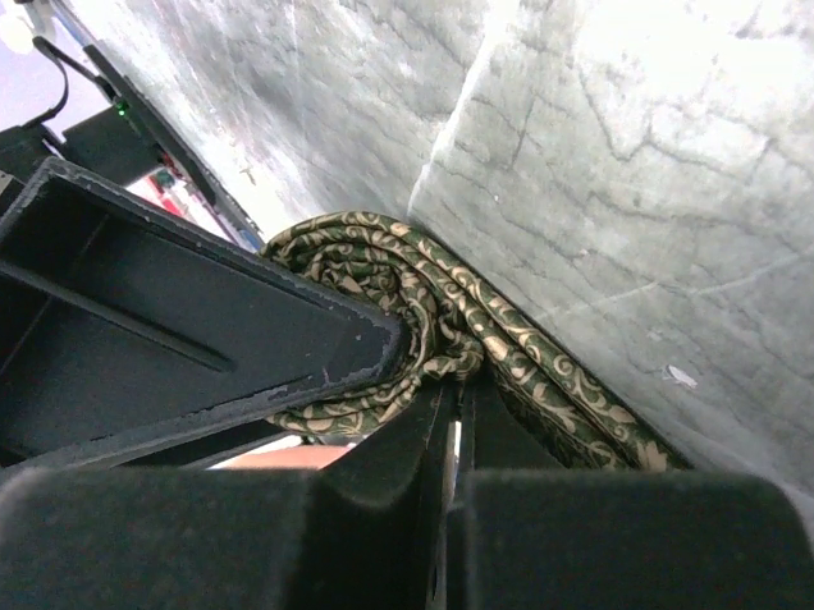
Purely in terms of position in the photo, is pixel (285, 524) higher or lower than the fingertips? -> lower
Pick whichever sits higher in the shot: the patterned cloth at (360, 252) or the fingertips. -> the patterned cloth at (360, 252)
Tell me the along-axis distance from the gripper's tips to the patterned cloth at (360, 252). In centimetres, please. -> roughly 0.9 centimeters
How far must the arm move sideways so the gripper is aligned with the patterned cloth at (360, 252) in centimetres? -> 2.3 centimeters left
